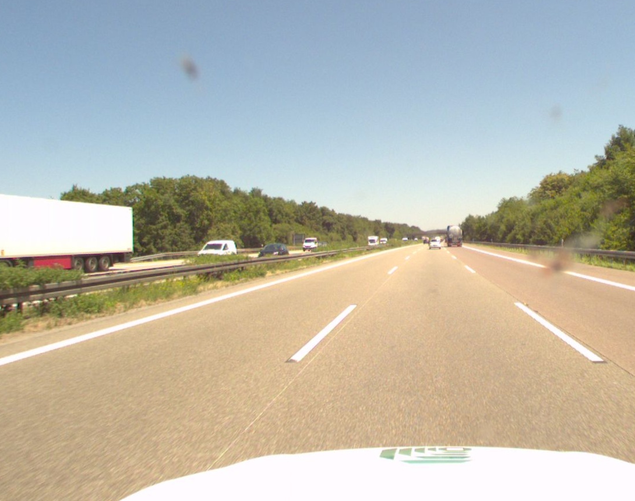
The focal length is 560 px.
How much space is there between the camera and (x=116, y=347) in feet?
29.0

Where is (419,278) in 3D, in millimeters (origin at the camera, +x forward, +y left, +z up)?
(21058, -3983, -1048)

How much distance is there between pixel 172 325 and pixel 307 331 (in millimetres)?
2928

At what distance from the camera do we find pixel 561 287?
1563 centimetres

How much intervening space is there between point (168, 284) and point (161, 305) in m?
3.41

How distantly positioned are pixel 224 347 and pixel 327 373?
2.43 m

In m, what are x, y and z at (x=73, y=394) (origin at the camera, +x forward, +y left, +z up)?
(6.28, 2.36, -1.42)

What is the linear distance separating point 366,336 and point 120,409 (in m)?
4.15

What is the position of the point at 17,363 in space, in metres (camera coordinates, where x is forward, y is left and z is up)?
(8.09, 3.71, -1.42)

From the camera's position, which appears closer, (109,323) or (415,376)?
(415,376)

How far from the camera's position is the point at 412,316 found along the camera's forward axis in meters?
10.8

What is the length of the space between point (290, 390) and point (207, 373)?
1451 mm

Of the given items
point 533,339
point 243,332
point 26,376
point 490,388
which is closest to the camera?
point 490,388

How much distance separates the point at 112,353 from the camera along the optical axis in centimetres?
849

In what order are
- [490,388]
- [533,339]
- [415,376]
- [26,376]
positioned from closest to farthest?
[490,388] → [415,376] → [26,376] → [533,339]

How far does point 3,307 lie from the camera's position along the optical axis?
1244 cm

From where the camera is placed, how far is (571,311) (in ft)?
34.7

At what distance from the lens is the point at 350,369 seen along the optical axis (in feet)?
21.9

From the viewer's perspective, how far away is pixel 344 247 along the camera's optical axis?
53.8 metres

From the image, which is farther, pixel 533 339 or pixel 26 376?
pixel 533 339

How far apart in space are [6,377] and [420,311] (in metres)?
7.08

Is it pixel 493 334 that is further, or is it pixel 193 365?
pixel 493 334

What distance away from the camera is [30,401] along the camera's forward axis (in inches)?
239
